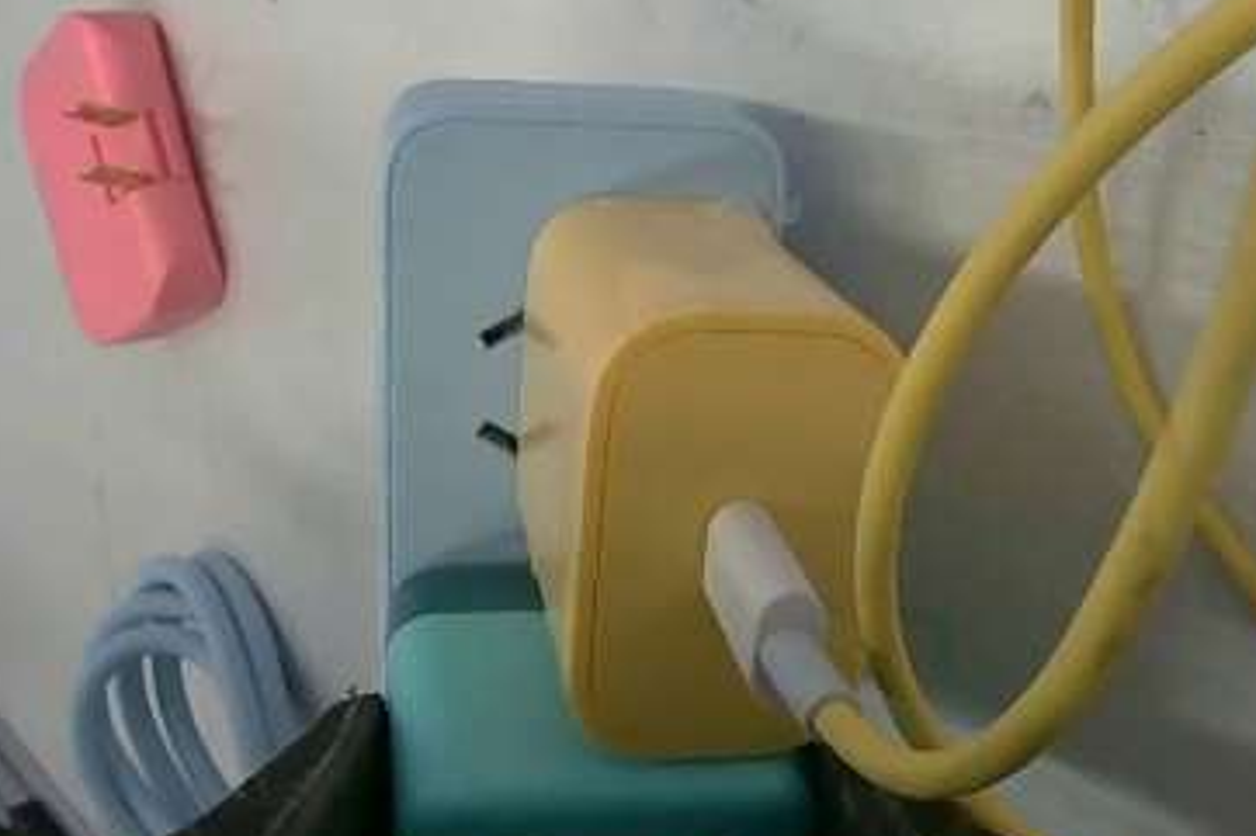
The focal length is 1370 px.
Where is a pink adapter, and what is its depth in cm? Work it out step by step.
Position in the image: (102, 109)
Endpoints: (75, 14), (159, 333)
Size in pixels = √((159 - 75)² + (333 - 14)²) = 330 px
True size ≈ 6.5 cm
Distance from the camera = focal length × true size / size in pixels = 1370 × 6.5 / 330 = 27.0 cm
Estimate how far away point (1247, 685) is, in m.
0.14
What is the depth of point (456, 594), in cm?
15.2
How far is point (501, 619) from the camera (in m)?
0.15
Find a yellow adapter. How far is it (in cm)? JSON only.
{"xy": [695, 376], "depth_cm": 11.3}
